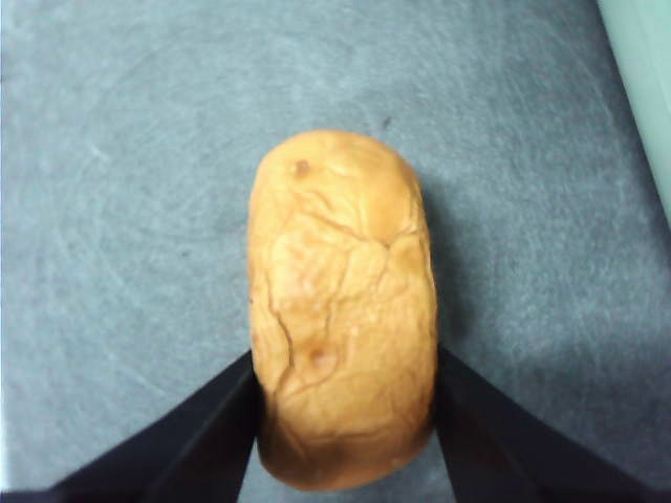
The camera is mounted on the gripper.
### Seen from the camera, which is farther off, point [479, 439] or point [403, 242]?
Point [403, 242].

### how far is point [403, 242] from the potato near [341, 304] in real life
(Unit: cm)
2.0 centimeters.

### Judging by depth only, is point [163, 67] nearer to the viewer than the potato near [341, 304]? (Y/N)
N.

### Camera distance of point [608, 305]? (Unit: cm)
14.8 centimeters.

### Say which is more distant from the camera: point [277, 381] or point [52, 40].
Point [52, 40].

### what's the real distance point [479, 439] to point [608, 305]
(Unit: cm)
8.7 centimeters.

